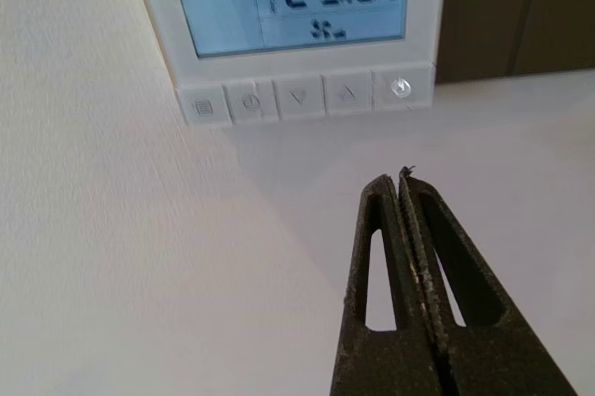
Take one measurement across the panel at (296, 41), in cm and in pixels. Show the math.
Physical size: about 9.0 cm
Edges: (159, 41), (437, 41)
Apparent size = 437 - 159 = 278 px
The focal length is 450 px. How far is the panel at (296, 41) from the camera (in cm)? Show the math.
Depth = focal length * physical size / apparent size = 450 * 9.0 / 278 = 14.6 cm
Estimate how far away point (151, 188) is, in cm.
20.3
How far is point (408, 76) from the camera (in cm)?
15.9
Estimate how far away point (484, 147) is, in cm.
20.3
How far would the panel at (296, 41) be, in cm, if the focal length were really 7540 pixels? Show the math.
Depth = focal length * physical size / apparent size = 7540 * 9.0 / 278 = 244.1 cm
